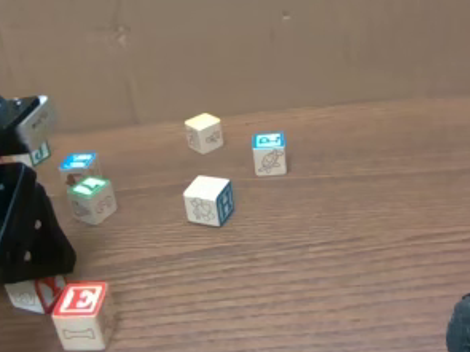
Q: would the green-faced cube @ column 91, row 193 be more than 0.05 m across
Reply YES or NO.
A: NO
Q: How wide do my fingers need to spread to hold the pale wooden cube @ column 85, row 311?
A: approximately 0.039 m
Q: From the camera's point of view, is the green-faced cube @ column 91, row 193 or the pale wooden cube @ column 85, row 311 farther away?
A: the green-faced cube
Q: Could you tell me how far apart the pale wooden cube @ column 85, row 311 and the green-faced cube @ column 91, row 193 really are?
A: approximately 0.144 m
